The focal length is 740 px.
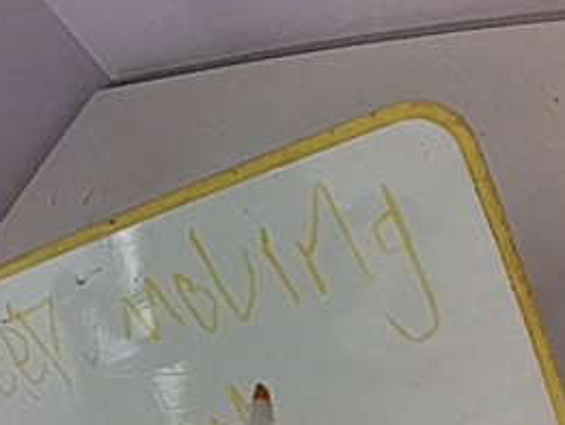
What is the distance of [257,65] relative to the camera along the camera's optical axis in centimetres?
78.0

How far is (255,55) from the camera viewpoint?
2.750 feet

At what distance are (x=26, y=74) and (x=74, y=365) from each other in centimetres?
68.0

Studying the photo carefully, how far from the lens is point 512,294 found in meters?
0.258

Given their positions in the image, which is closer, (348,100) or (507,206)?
(507,206)

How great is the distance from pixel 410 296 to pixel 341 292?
1.01 inches

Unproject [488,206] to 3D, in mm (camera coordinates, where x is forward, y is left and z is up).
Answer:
(248, -70, 3)

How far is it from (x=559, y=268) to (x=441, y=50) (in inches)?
10.76

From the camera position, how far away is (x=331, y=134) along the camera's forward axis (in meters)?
0.255

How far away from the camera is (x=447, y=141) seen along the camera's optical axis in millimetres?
244

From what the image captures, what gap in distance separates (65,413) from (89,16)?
0.698 m

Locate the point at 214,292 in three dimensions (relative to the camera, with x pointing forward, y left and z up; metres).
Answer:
(0.289, 0.027, -0.031)

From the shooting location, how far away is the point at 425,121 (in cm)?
24.3

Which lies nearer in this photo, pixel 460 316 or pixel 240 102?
pixel 460 316

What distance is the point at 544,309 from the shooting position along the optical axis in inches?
16.08

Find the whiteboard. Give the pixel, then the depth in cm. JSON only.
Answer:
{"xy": [456, 408], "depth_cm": 28.2}

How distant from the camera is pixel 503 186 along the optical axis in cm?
48.9

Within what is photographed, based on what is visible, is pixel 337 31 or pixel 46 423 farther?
pixel 337 31
